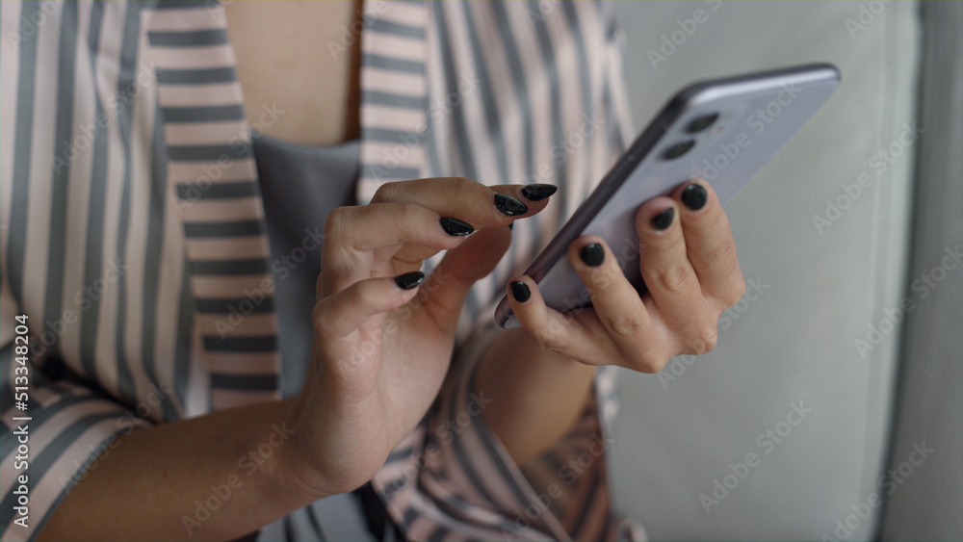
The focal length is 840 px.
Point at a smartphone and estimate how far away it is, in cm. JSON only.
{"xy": [680, 156], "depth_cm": 29.1}
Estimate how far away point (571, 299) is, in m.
0.348
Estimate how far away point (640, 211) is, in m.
0.306
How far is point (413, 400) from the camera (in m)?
0.393
